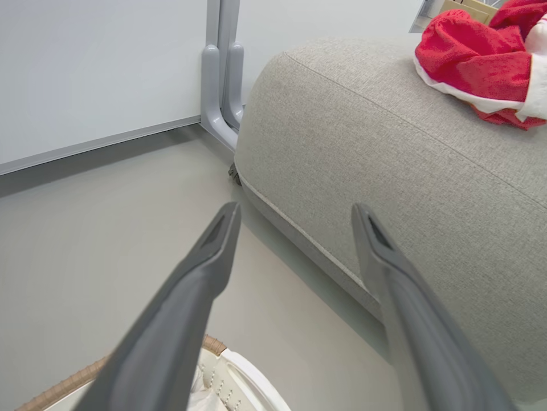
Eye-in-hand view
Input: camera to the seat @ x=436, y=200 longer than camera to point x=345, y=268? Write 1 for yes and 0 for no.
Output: 0
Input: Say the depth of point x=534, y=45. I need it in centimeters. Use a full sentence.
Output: The distance from the camera to point x=534, y=45 is 24.6 cm.
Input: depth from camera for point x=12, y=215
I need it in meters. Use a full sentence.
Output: The camera is separated from point x=12, y=215 by 0.477 m.
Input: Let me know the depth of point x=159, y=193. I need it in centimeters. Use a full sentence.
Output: Relative to the camera, point x=159, y=193 sits at a depth of 58.0 cm.
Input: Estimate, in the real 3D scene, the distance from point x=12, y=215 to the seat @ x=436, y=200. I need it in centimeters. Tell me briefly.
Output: Straight-line distance, point x=12, y=215 to the seat @ x=436, y=200: 64.4 cm.
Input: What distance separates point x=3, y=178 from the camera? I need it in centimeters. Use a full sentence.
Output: Along the camera's viewing axis, point x=3, y=178 is 52.4 cm out.
